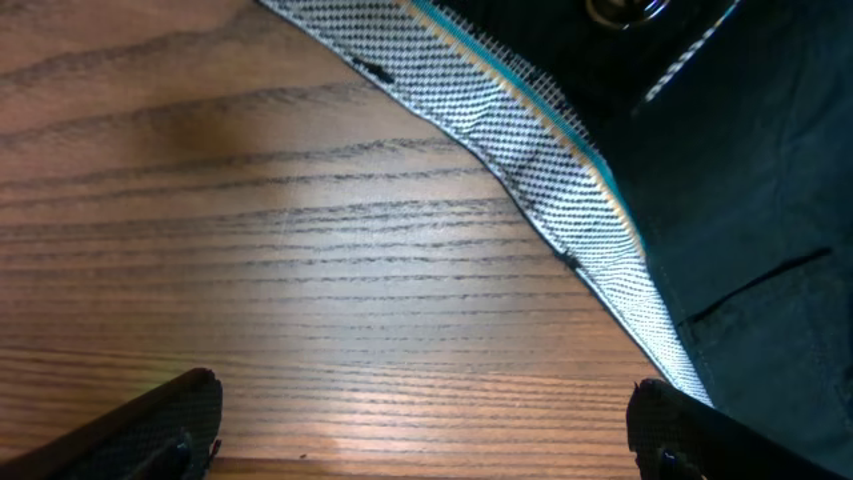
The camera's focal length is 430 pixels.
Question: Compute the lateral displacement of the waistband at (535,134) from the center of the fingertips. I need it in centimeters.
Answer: Roughly 2.8 cm right for the waistband at (535,134).

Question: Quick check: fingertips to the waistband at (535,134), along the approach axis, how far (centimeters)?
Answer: That'd be 4.1 cm.

